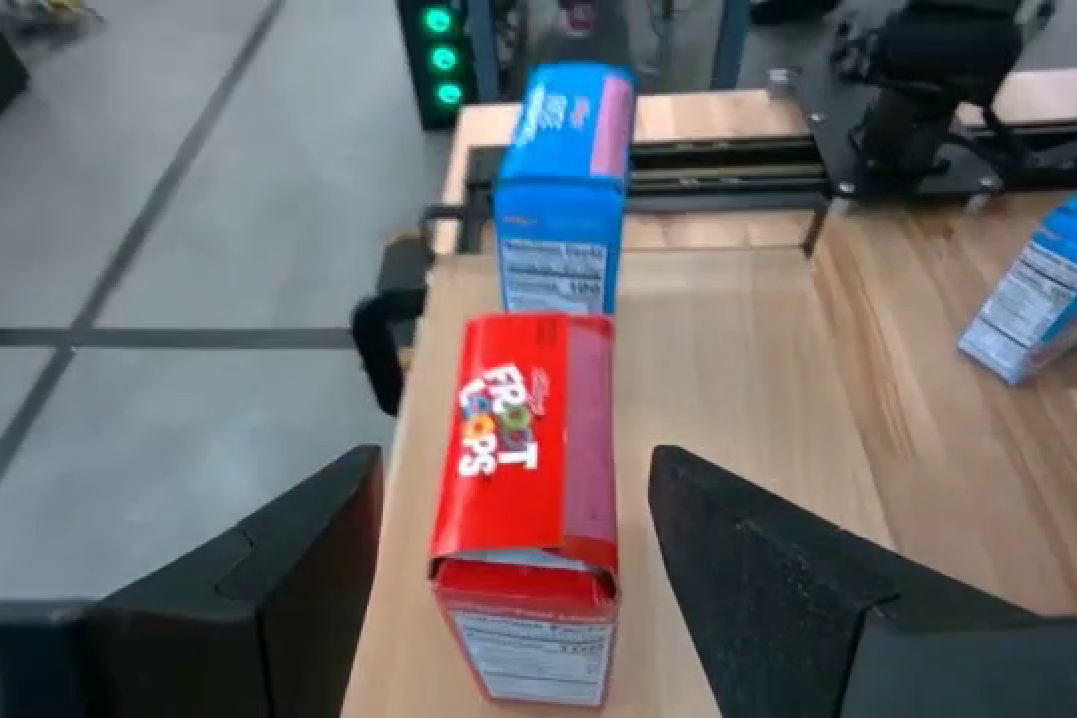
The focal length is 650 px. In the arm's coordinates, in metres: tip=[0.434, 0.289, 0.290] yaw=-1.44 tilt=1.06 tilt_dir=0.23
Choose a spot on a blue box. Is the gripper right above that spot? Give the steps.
Blue box: pixel (1036, 320)
Where the gripper would land: (540, 538)
Error right in the image ≈ 0.303 m
Error up in the image ≈ 0.221 m
Image right, in the arm's axes = (cos(yaw), sin(yaw)) = (cos(-1.44), sin(-1.44)) = (0.130, -0.991)
Image up, in the arm's axes = (-sin(yaw), cos(yaw)) = (0.991, 0.130)
Move = error right × image right + error up × image up = 0.303 × (0.130, -0.991) + 0.221 × (0.991, 0.130) = (0.258, -0.272) m
Goal = tip + move = (0.434, 0.289) + (0.258, -0.272) = (0.692, 0.017) m
Length of the move = √(0.258² + (-0.272)²) = 0.375 m
Lined up (within 0.02 m)? 0.375 ≥ 0.02, so no
